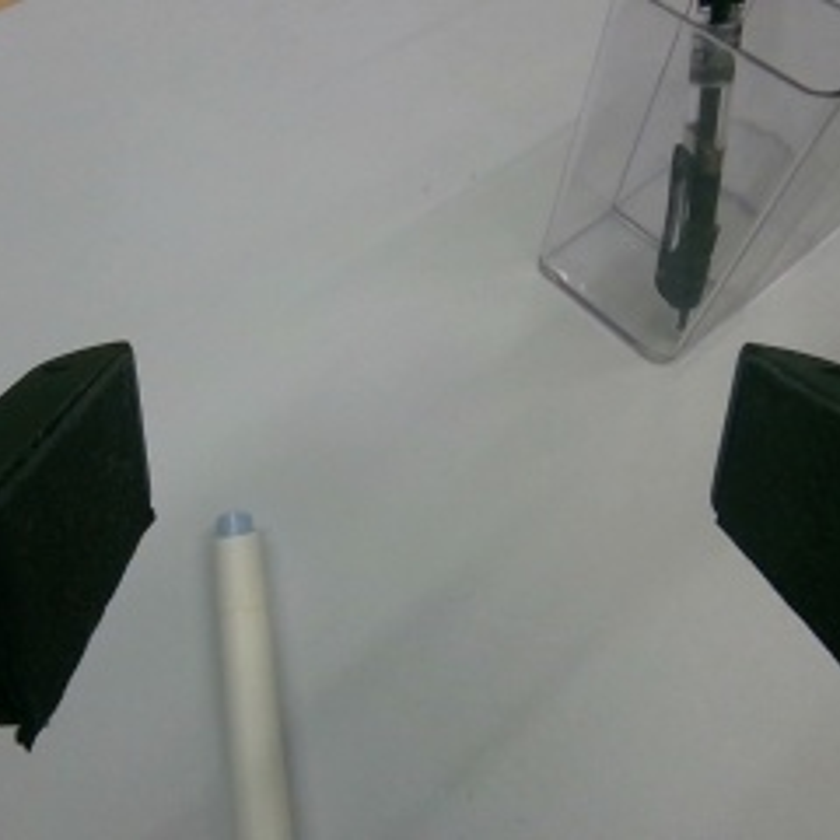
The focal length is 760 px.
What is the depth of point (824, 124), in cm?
16.7
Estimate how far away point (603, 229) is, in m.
0.23
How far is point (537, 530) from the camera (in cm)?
21.9
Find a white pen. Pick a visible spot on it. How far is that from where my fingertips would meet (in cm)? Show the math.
Where the fingertips would meet: at (445, 434), depth ≈ 11.2 cm
White pen: at (246, 666), depth ≈ 19.3 cm
Ahead = object depth − fingertip depth = 19.3 − 11.2 = 8.1 cm
Right of the fingertips ≈ -4.3 cm
Down from the fingertips ≈ 6.0 cm
Distance = √(ahead² + right² + down²) = √(8.1² + (-4.3)² + 6.0²) = 11.0 cm
